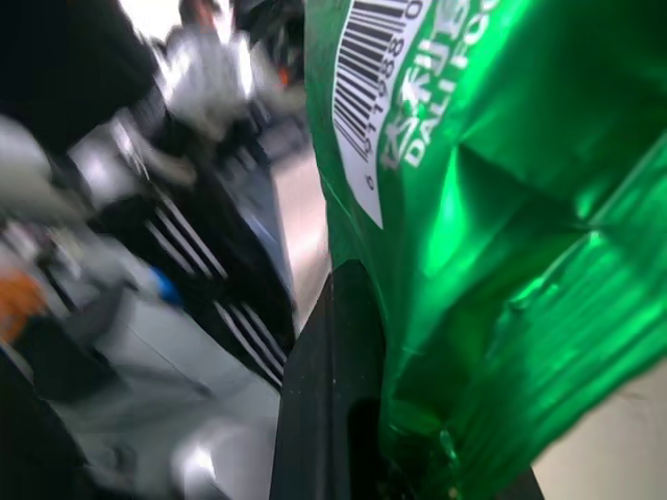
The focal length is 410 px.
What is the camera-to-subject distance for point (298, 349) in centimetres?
7.5

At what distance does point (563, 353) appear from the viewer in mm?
47

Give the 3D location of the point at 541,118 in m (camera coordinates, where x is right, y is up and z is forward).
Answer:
(0.024, 0.015, 0.047)

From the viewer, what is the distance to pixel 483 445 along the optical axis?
0.055 metres

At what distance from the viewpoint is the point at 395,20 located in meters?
0.064

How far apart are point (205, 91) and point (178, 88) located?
2.2 centimetres

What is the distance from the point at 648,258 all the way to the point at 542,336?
0.045ft

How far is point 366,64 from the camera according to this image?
0.230 ft

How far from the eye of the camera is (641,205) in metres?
0.043

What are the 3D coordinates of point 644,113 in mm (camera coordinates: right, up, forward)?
(33, 15, 43)

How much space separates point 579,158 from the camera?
0.046m

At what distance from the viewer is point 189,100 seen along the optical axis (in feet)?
0.957

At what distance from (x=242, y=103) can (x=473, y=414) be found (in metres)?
0.273

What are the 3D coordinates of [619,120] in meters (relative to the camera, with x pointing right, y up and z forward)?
(0.031, 0.014, 0.044)

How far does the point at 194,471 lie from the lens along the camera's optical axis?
0.373 metres

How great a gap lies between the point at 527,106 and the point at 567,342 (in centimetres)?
2.7

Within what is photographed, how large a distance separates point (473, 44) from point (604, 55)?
14 millimetres

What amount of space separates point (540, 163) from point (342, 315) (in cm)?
3.7
